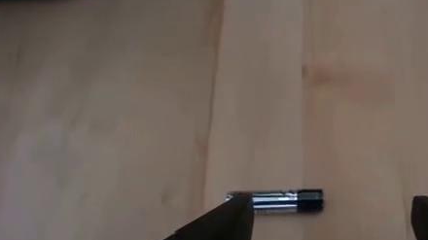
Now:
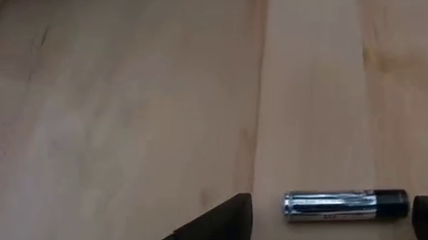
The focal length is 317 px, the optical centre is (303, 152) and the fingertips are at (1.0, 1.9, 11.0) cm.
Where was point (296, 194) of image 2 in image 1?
[235, 194]
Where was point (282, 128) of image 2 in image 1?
[230, 136]
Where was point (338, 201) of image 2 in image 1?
[268, 199]
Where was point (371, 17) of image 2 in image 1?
[312, 33]
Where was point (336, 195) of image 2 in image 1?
[266, 194]
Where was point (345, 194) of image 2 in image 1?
[274, 194]
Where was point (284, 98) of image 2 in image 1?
[233, 109]
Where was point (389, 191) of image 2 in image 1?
[309, 191]
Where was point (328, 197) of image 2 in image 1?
[260, 196]
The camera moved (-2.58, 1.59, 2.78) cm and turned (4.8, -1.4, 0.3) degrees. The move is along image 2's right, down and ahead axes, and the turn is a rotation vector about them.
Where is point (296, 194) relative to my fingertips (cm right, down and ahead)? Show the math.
In image 1: (235, 194)
Lens distortion: small
Without the rotation = (235, 194) rotated by (-4.8, 1.4, -0.3) degrees = (242, 221)
Parallax in x = 242 - 296 = -54 px
Pixels from centre = 242 - 303 = -61 px
Depth = (focal length · move right - pixels from centre · move ahead) / parallax = (317 · (-2.58) - (-61) · 2.78) / (-54) = (-817.86 - (-169.58)) / (-54) = -648.28 / (-54) = 12.0 cm
Right of the camera = (x - centre x) · depth / focal length = (296 - 303) · 12.0 / 317 = -0.3 cm
Down from the camera = (y - centre y) · depth / focal length = (194 - 152) · 12.0 / 317 = 1.6 cm
From the fingertips = (right, down, depth) - fingertips = (-0.3, 1.6, 12.0) - (1.0, 1.9, 11.0) = (-1.3, -0.3, 1.0) cm
If I closed now, would that point be between the fingertips? maybe
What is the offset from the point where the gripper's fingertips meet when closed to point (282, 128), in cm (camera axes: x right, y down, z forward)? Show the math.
In image 1: (230, 136)
Lens distortion: small
Without the rotation = (230, 136) rotated by (-4.8, 1.4, -0.3) degrees = (238, 163)
Parallax in x = 238 - 282 = -44 px
Pixels from centre = 238 - 303 = -65 px
Depth = (focal length · move right - pixels from centre · move ahead) / parallax = (317 · (-2.58) - (-65) · 2.78) / (-44) = (-817.86 - (-180.7)) / (-44) = -637.16 / (-44) = 14.5 cm
Right of the camera = (x - centre x) · depth / focal length = (282 - 303) · 14.5 / 317 = -1.0 cm
Down from the camera = (y - centre y) · depth / focal length = (128 - 152) · 14.5 / 317 = -1.1 cm
From the fingertips = (right, down, depth) - fingertips = (-1.0, -1.1, 14.5) - (1.0, 1.9, 11.0) = (-2.0, -3.0, 3.5) cm
If I closed now, would that point be between the fingertips? no
